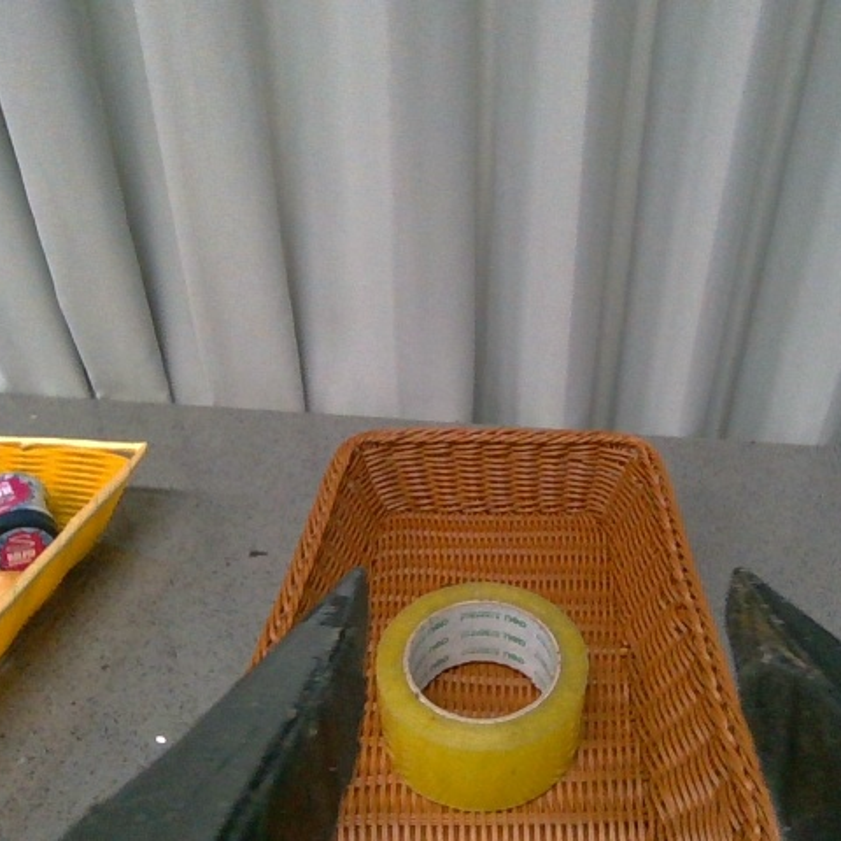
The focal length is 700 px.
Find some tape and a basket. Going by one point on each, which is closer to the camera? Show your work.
Tape: pixel (477, 749), depth ≈ 32.6 cm
Basket: pixel (624, 561), depth ≈ 49.1 cm
Depths: 32.6 < 49.1
Answer: tape
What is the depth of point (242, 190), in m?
0.600
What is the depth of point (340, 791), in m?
0.086
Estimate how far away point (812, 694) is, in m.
0.076
